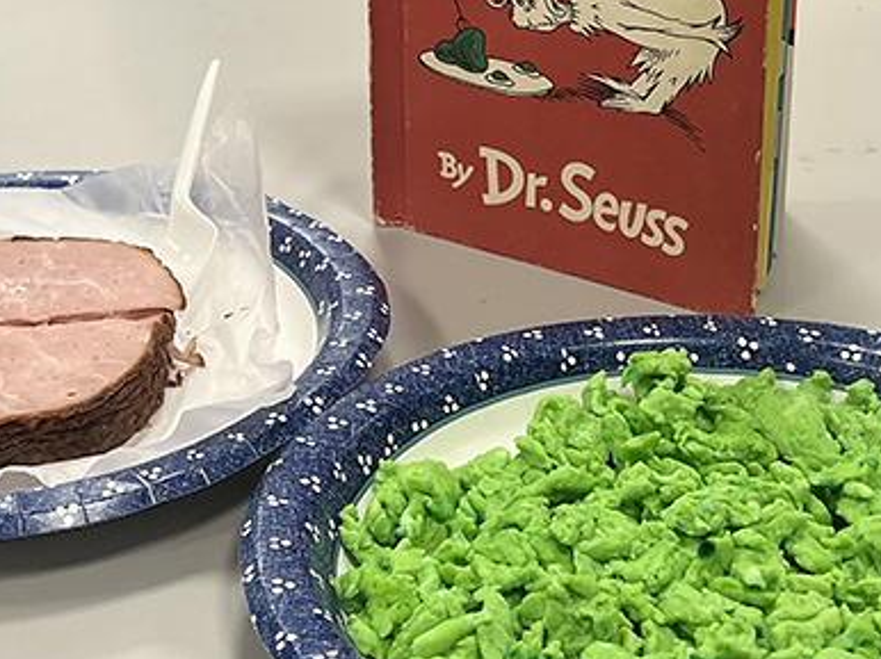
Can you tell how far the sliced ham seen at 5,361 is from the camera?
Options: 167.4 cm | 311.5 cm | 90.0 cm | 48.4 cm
90.0 cm
